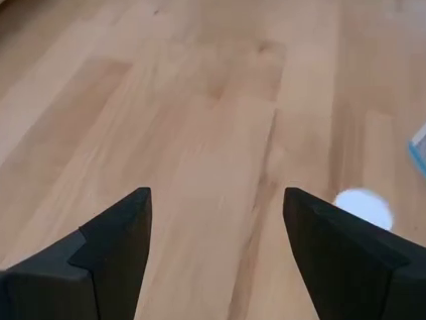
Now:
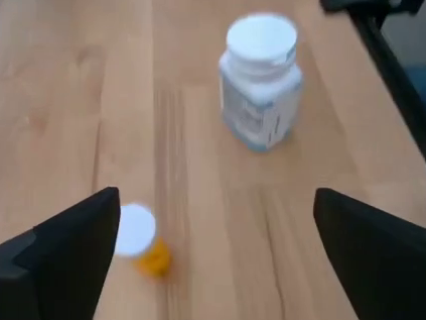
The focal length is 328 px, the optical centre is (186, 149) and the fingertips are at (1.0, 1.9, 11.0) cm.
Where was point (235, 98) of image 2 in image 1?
out of view
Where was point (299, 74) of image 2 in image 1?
out of view
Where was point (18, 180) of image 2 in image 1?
[189, 134]
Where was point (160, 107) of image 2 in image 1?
[339, 119]
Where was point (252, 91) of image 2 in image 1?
out of view
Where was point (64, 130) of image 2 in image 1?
[239, 106]
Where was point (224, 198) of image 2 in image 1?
[399, 227]
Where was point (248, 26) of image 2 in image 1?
out of view
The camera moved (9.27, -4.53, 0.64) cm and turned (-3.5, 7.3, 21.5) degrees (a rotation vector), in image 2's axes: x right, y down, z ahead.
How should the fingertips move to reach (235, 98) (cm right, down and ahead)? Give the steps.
Match in image 1: out of view, so can't triangulate
Depth ≈ 20.9 cm
Right of the camera = (x - centre x) × depth / focal length = (235 - 186) × 20.9 / 328 = 3.1 cm
Down from the camera = (y - centre y) × depth / focal length = (98 - 149) × 20.9 / 328 = -3.2 cm
Offset = (right, down, depth) - fingertips = (3.1, -3.2, 20.9) - (1.0, 1.9, 11.0) = (2.1, -5.1, 9.9) cm
If I closed now, would that point be between the fingertips? no
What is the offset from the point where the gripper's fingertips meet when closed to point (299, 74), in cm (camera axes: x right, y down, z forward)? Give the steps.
Match in image 1: out of view, so can't triangulate
Depth ≈ 19.2 cm
Right of the camera = (x - centre x) × depth / focal length = (299 - 186) × 19.2 / 328 = 6.6 cm
Down from the camera = (y - centre y) × depth / focal length = (74 - 149) × 19.2 / 328 = -4.4 cm
Offset = (right, down, depth) - fingertips = (6.6, -4.4, 19.2) - (1.0, 1.9, 11.0) = (5.6, -6.3, 8.2) cm
If I closed now, would that point be between the fingertips? no
